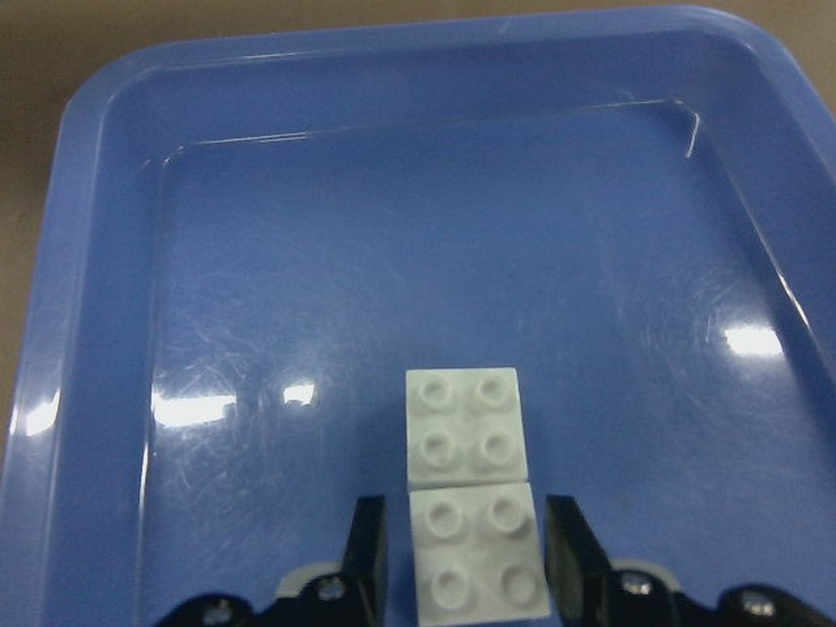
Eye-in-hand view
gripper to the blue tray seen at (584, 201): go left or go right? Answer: Right, as far as I can tell.
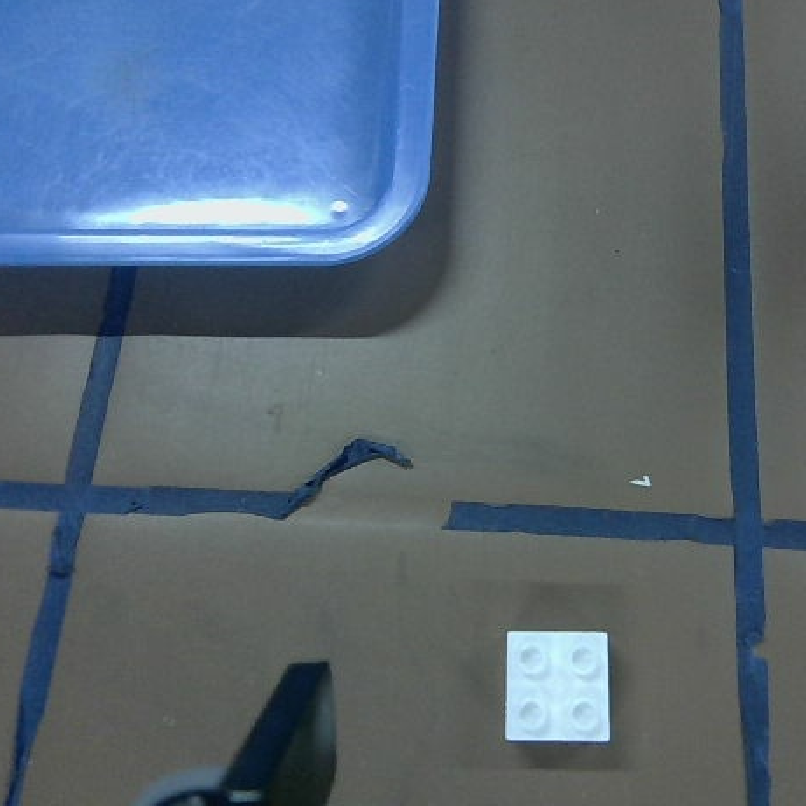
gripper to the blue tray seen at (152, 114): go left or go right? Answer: Left, as far as I can tell.
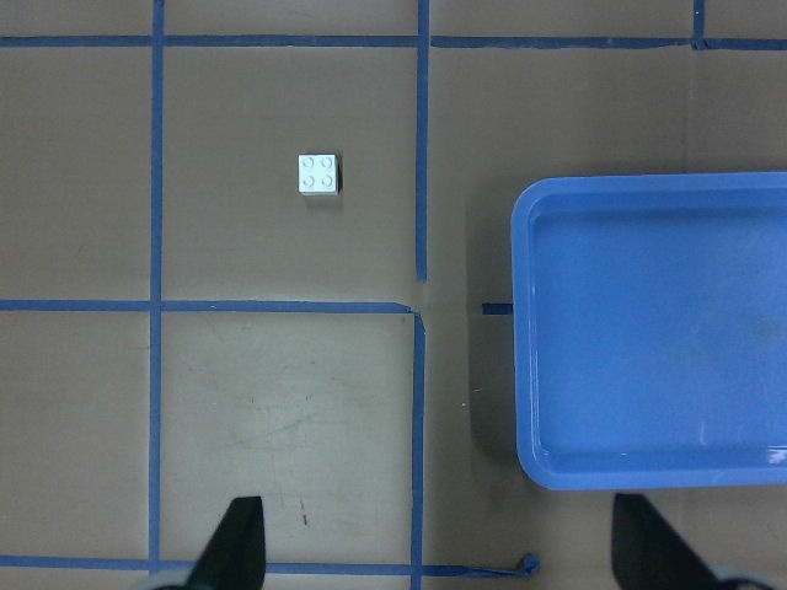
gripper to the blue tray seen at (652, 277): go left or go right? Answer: Right, as far as I can tell.
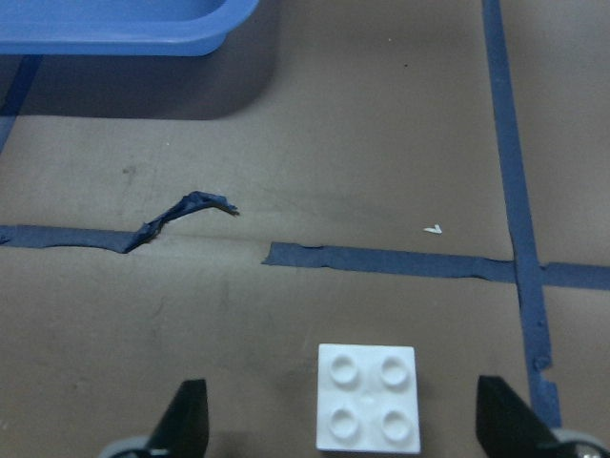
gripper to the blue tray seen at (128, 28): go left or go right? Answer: Left, as far as I can tell.
